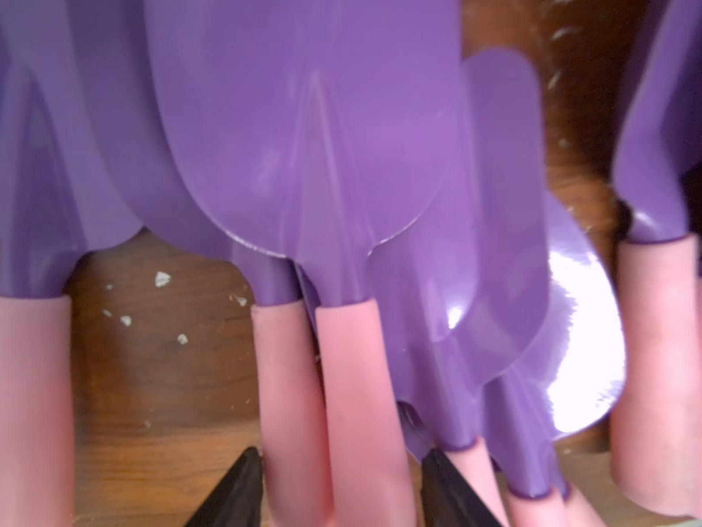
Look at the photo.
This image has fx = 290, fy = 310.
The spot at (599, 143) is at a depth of 3.9 inches.
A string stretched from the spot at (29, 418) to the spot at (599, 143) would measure 7.3 inches.
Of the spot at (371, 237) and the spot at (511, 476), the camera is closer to the spot at (371, 237).
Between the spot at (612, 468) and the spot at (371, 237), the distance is 5.7 inches.
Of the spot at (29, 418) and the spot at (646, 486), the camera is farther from the spot at (646, 486).
